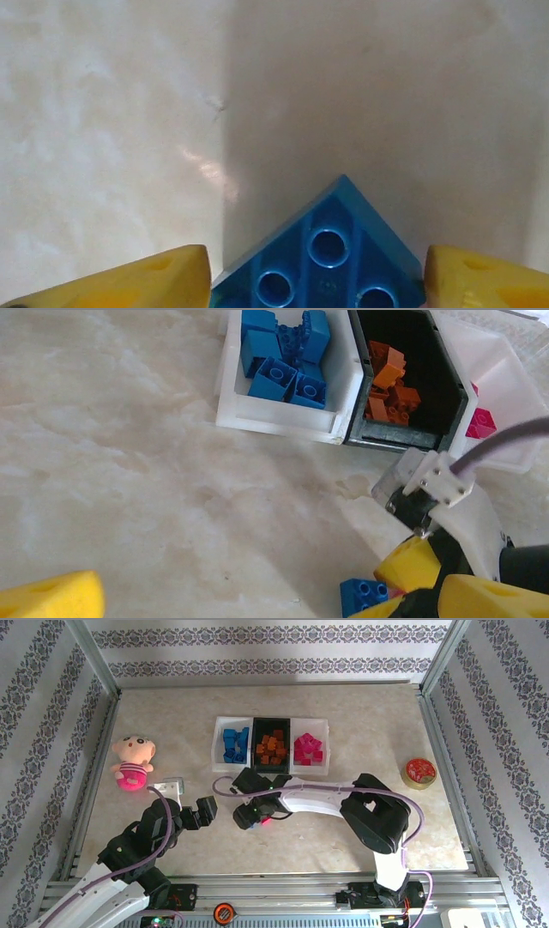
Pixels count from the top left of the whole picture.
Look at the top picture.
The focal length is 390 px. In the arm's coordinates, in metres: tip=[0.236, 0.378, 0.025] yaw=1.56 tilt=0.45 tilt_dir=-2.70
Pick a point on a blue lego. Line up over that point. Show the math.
Blue lego: at (320, 287)
Spot straight below the gripper: (318, 264)
Error right in the image: about 0.002 m
Error up in the image: about -0.002 m
Image right, in the arm's axes = (cos(yaw), sin(yaw)) = (cos(1.56), sin(1.56)) = (0.011, 1.000)
Image up, in the arm's axes = (-sin(yaw), cos(yaw)) = (-1.000, 0.011)
Move = error right * image right + error up * image up = 0.002 * (0.011, 1.000) + (-0.002) * (-1.000, 0.011) = (0.002, 0.002) m
Target = tip + move = (0.236, 0.378) + (0.002, 0.002) = (0.238, 0.380) m
Length of the move = sqrt(0.002^2 + 0.002^2) = 0.003 m
Lined up already (within 0.02 m)? 0.003 < 0.02, so yes
